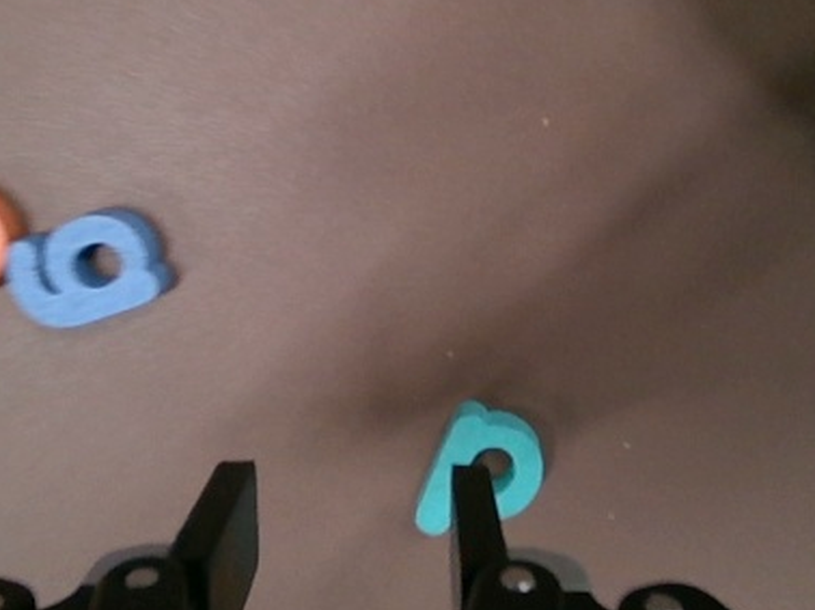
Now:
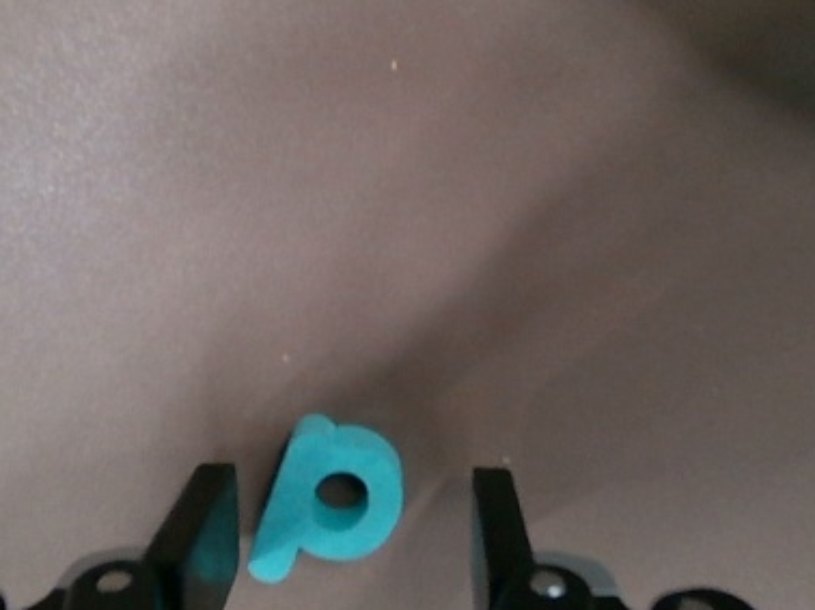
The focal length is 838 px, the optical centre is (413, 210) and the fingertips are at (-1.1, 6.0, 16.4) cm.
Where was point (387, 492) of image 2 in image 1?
[529, 465]
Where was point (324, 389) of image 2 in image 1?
[480, 380]
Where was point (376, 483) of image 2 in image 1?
[520, 458]
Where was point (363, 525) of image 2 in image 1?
[511, 491]
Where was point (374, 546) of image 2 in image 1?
[519, 509]
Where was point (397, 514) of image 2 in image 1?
[538, 483]
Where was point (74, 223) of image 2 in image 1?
[280, 237]
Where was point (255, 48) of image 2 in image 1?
[412, 89]
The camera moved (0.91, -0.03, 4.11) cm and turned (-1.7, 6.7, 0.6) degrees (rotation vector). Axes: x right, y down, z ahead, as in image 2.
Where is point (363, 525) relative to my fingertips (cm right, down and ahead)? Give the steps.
Same point in image 1: (511, 491)
Lens distortion: small
Without the rotation = (511, 491) rotated by (1.7, -6.7, -0.6) degrees = (415, 461)
Disparity in y = 461 - 525 = -64 px
Pixels from centre = 461 - 210 = 251 px
Depth = (focal length * move down - pixels from centre * move ahead) / disparity = (838 * (-0.03) - 251 * 4.11) / (-64) = (-25.14 - 1031.61) / (-64) = -1056.75 / (-64) = 16.5 cm
Right of the camera = (x - centre x) * depth / focal length = (363 - 413) * 16.5 / 838 = -1.0 cm
Down from the camera = (y - centre y) * depth / focal length = (525 - 210) * 16.5 / 838 = 6.2 cm
From the fingertips = (right, down, depth) - fingertips = (-1.0, 6.2, 16.5) - (-1.1, 6.0, 16.4) = (0.1, 0.2, 0.1) cm
Would closing now pinch that exact spot? yes
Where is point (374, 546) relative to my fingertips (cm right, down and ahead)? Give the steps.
Same point in image 1: (519, 509)
Lens distortion: small
Without the rotation = (519, 509) rotated by (1.7, -6.7, -0.6) degrees = (423, 478)
Disparity in y = 478 - 546 = -68 px
Pixels from centre = 478 - 210 = 268 px
Depth = (focal length * move down - pixels from centre * move ahead) / disparity = (838 * (-0.03) - 268 * 4.11) / (-68) = (-25.14 - 1101.48) / (-68) = -1126.62 / (-68) = 16.6 cm
Right of the camera = (x - centre x) * depth / focal length = (374 - 413) * 16.6 / 838 = -0.8 cm
Down from the camera = (y - centre y) * depth / focal length = (546 - 210) * 16.6 / 838 = 6.7 cm
From the fingertips = (right, down, depth) - fingertips = (-0.8, 6.7, 16.6) - (-1.1, 6.0, 16.4) = (0.3, 0.7, 0.2) cm
Would closing now pinch that exact spot? yes
